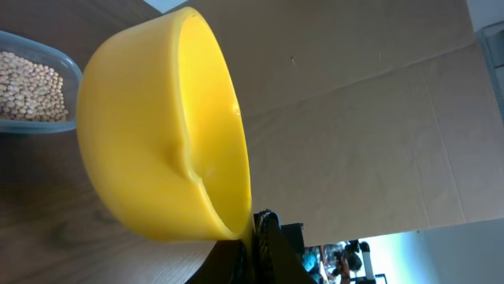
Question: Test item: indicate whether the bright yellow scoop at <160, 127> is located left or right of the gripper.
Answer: left

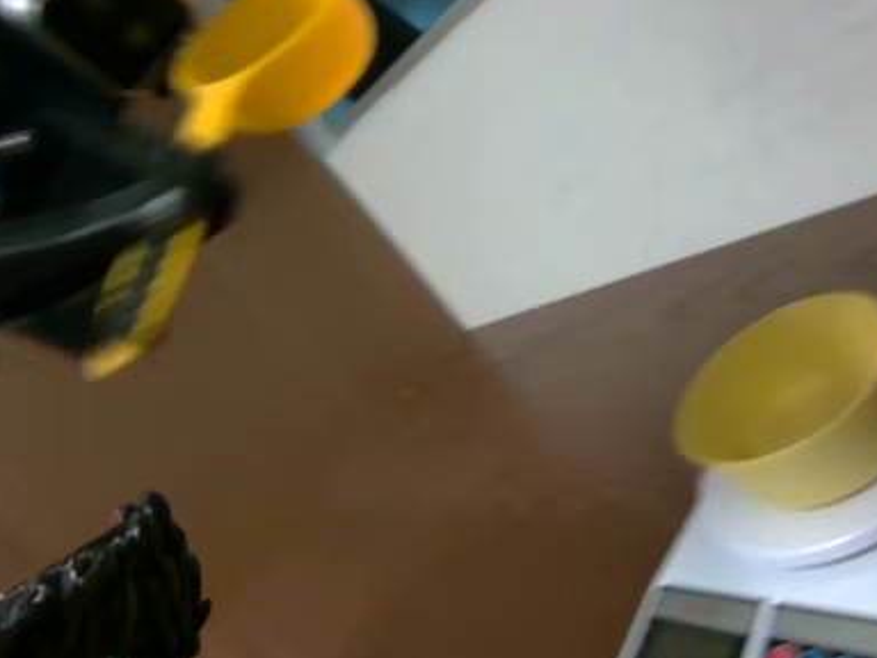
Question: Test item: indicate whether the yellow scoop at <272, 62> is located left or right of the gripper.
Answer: left

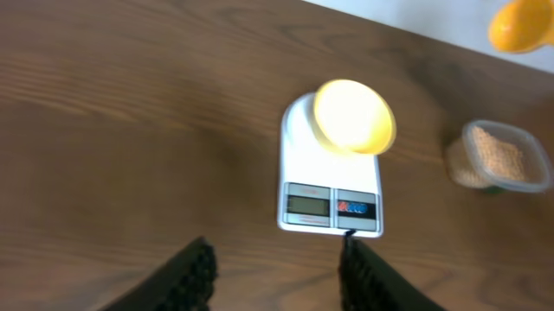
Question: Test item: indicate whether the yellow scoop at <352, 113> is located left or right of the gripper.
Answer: right

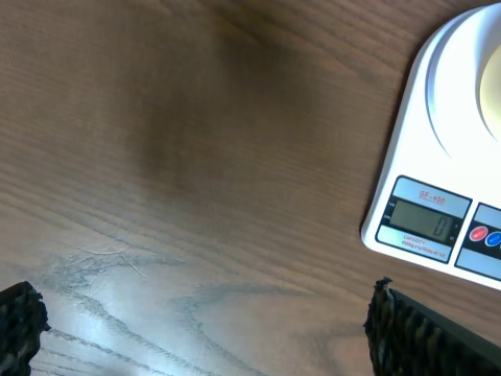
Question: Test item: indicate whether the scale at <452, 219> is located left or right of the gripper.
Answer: right

